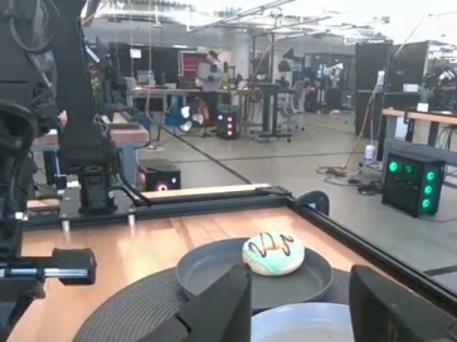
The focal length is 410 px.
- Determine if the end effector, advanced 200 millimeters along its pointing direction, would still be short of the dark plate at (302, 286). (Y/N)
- Y.
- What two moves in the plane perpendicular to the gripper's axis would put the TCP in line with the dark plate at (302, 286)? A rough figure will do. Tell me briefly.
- You'd move 39 millimeters to the right and 196 millimeters down.
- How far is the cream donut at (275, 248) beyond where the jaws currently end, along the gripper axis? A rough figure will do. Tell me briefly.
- The cream donut at (275, 248): 394 millimeters.
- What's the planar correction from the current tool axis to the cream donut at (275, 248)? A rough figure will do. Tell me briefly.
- Shift 6 millimeters to the right and 167 millimeters down.
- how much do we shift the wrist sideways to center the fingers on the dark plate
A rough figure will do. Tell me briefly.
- Looks like 39 millimeters to the right.
